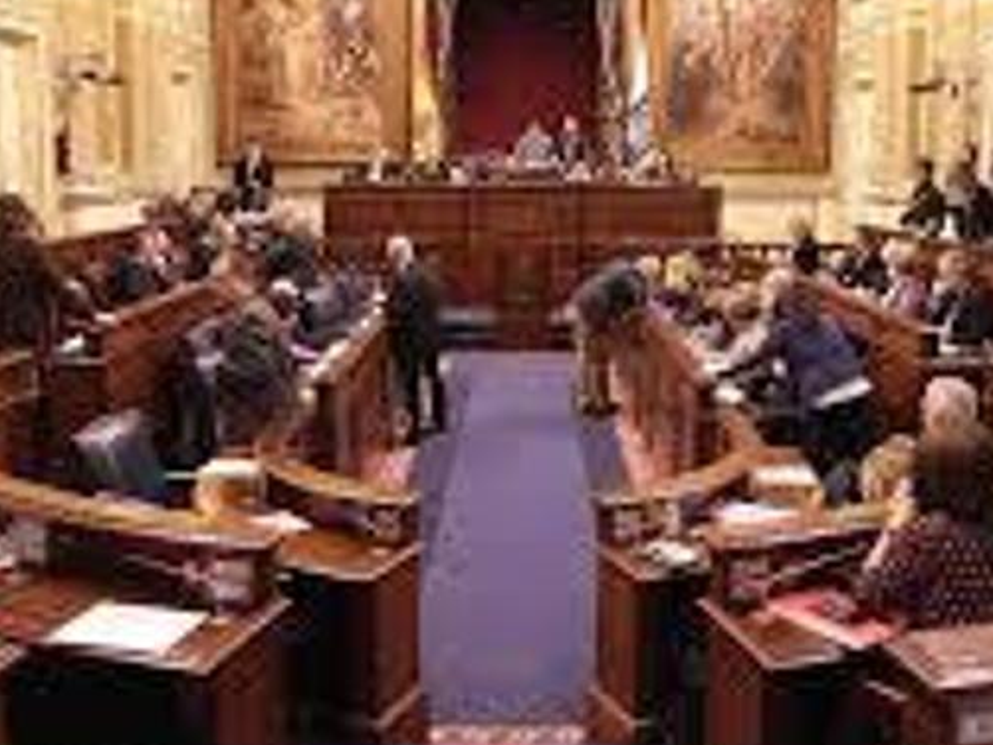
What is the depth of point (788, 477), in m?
4.84
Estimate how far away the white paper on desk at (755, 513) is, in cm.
461.3
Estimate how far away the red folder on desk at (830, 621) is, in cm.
352.9
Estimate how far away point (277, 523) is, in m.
4.90
